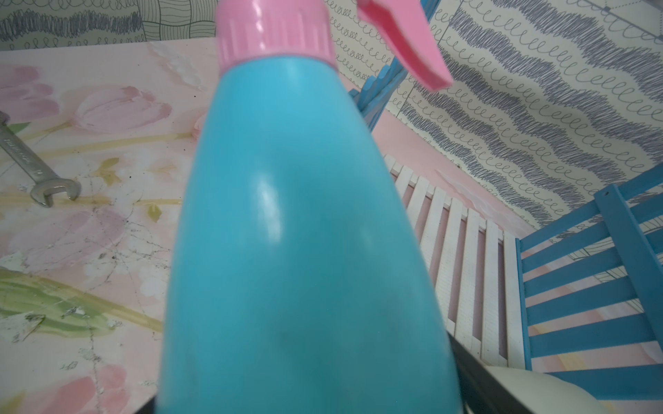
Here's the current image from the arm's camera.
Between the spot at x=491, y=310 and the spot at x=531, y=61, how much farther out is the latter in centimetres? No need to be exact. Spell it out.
Nine centimetres.

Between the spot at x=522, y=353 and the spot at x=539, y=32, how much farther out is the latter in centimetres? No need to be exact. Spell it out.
Nine centimetres.

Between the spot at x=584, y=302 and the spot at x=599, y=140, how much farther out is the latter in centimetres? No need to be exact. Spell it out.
Twelve centimetres.

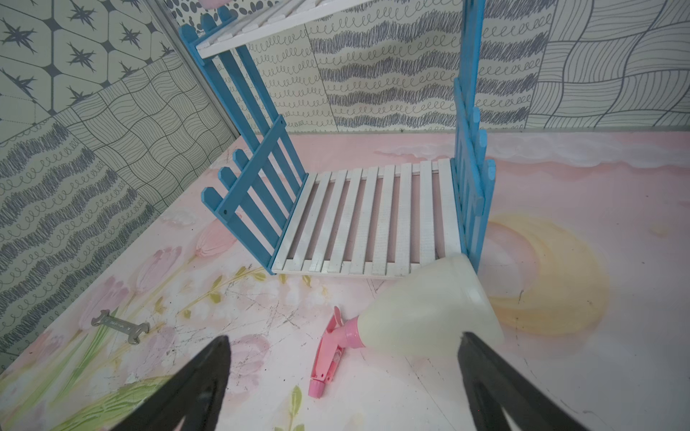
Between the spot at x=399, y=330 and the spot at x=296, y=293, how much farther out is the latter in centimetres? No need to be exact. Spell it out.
Twelve centimetres.

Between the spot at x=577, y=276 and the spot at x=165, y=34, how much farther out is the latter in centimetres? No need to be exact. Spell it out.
Thirty-six centimetres.

